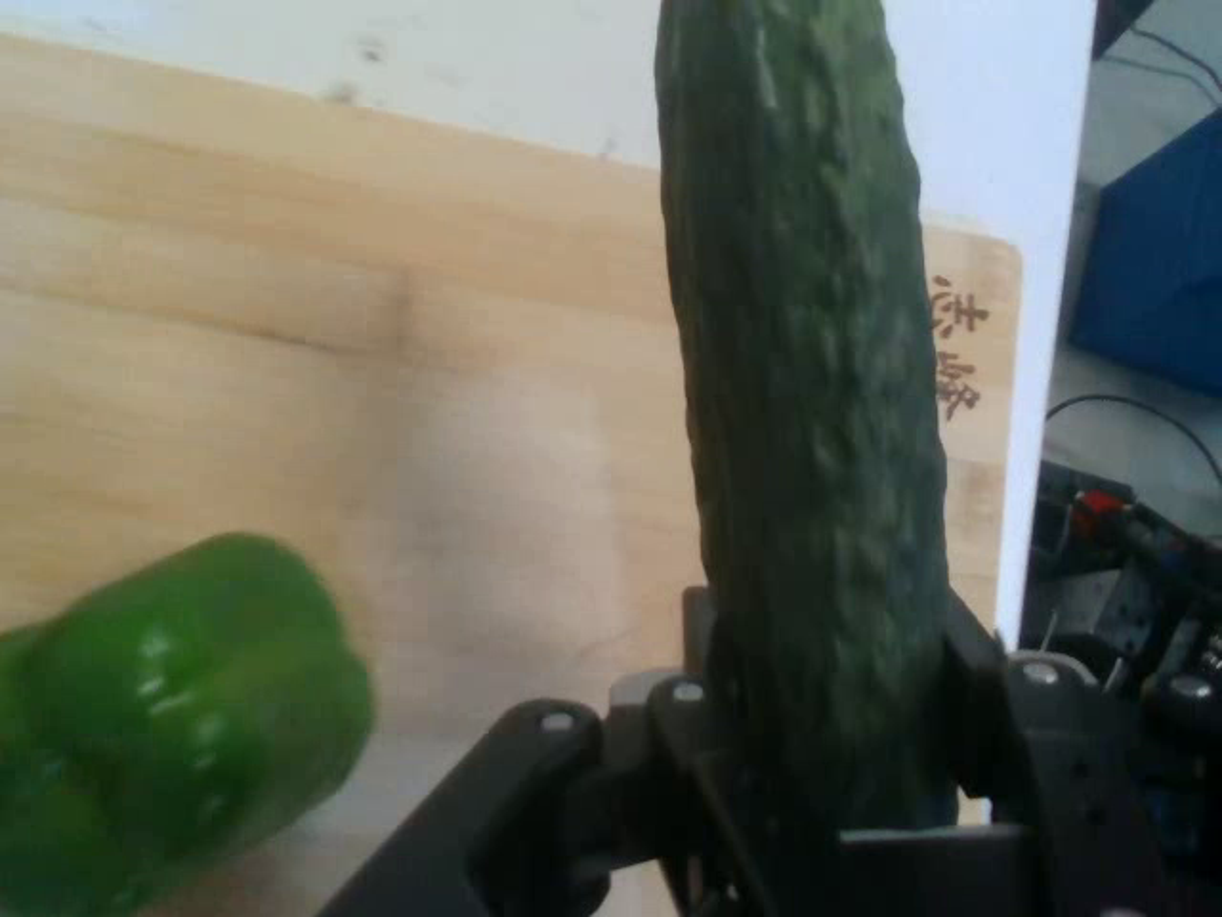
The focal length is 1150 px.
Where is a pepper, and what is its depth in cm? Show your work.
Position in the image: (165, 736)
Edge pixels: (90, 592), (217, 862)
Size in the image = √((217 − 90)² + (862 − 592)²) = 298 px
Real size ≈ 5.8 cm
Depth = focal length × real size ÷ size in the image = 1150 × 5.8 ÷ 298 = 22.4 cm
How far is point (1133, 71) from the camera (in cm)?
140.6
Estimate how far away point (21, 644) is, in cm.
22.0
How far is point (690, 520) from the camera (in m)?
0.32
